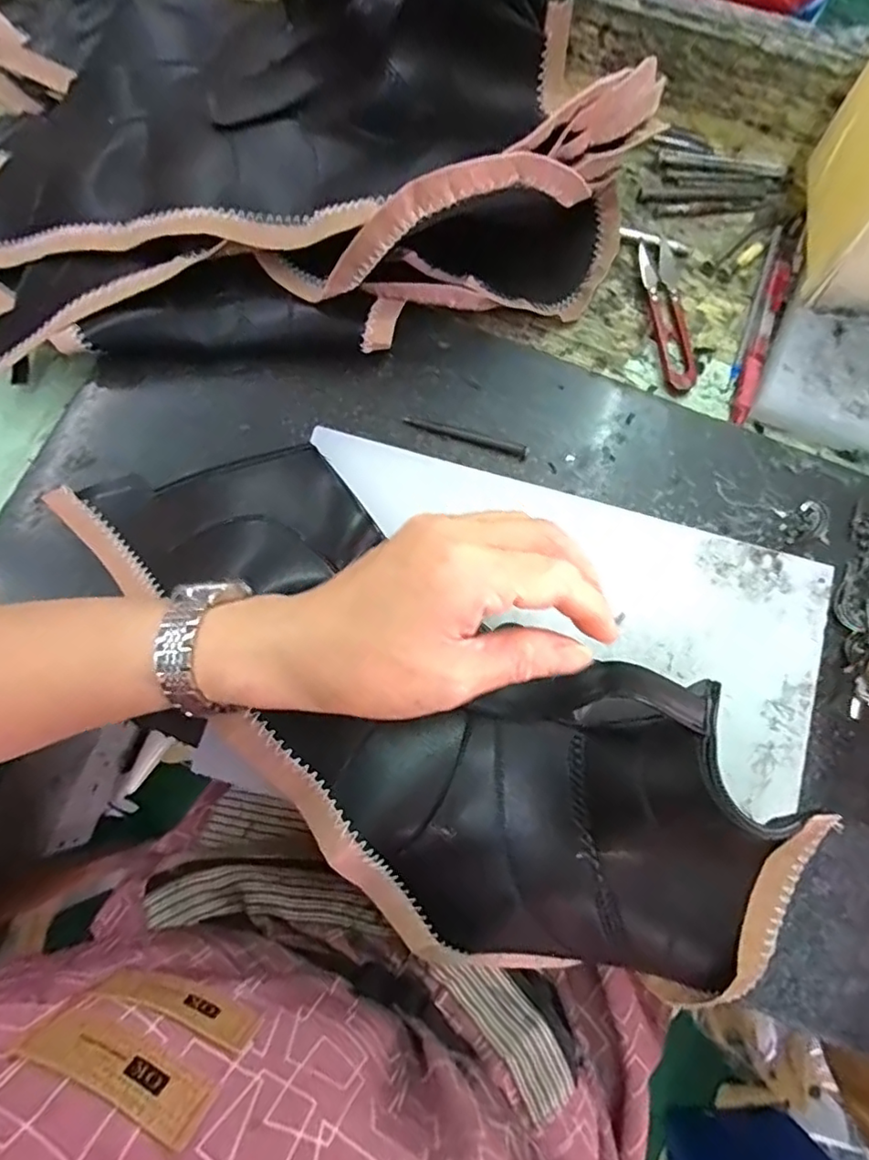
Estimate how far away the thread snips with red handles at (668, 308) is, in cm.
40.8
